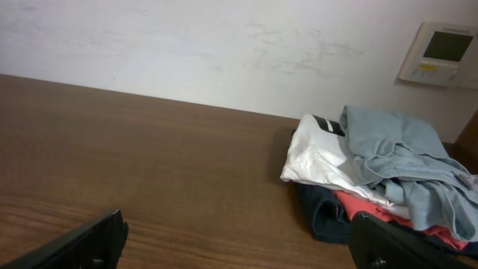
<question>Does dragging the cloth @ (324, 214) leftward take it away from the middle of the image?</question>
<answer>no</answer>
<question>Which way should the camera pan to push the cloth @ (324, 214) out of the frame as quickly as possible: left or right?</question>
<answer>left</answer>
